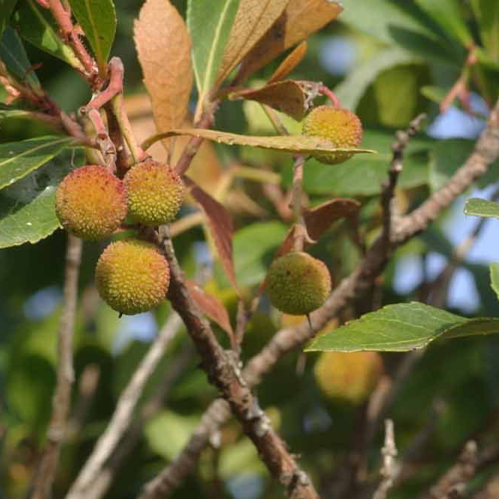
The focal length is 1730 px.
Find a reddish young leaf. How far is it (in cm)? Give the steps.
Position in the image: (217, 227)
Edges: (188, 178), (237, 288)
Size in the image = √((237 − 188)² + (288 − 178)²) = 120 px
True size ≈ 2.7 cm
Distance = focal length × true size ÷ size in the image = 1730 × 2.7 ÷ 120 = 38.9 cm
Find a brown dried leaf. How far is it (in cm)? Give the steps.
Position in the image: (258, 140)
Edges: (147, 138), (375, 152)
Size in the image = √((375 − 147)² + (152 − 138)²) = 228 px
True size ≈ 4.5 cm
Distance = focal length × true size ÷ size in the image = 1730 × 4.5 ÷ 228 = 34.1 cm
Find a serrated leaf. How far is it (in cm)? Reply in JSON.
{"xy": [426, 329], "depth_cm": 36.4}
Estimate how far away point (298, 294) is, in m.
0.381
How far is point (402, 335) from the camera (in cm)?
36.1
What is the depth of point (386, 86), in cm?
54.1
